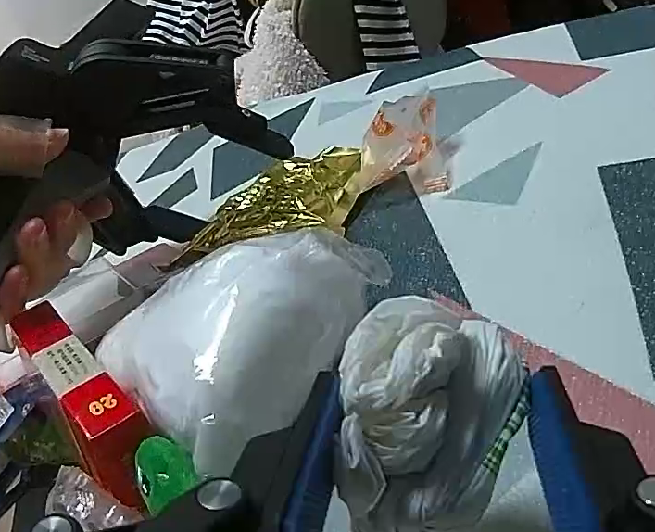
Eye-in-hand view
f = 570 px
**Question:** Guess how far the spot at pixel (204,27) is from the lens. A rough figure will do. Spell it out.
**Answer:** Eighty-nine centimetres

**Question:** does the camera sit more than 30 centimetres from the spot at pixel (522,297)
(yes/no)
**Answer:** No

**Question:** What's the distance between the spot at pixel (204,27) and the spot at pixel (522,297)? A rough figure will do. Spell it out.
**Answer:** Eighty-four centimetres

**Question:** Work out how far the spot at pixel (410,145) is from the camera's viewpoint. A rough figure will do. Spell it out.
**Answer:** Thirty-four centimetres

**Question:** What's the length of the vector from the spot at pixel (514,495) to the spot at pixel (410,145)? A rough figure will do. Spell it out.
**Answer:** Twenty-three centimetres

**Question:** I want to know how far the spot at pixel (38,294) is from the camera. A rough figure will do. Spell it out.
**Answer:** Twenty-four centimetres

**Question:** Determine whether the spot at pixel (324,352) is positioned farther from the camera than the spot at pixel (591,515). (yes/no)
**Answer:** Yes

**Question:** Checking: how far is the spot at pixel (514,495) from my camera right now? A rough figure will do. Spell it out.
**Answer:** Sixteen centimetres

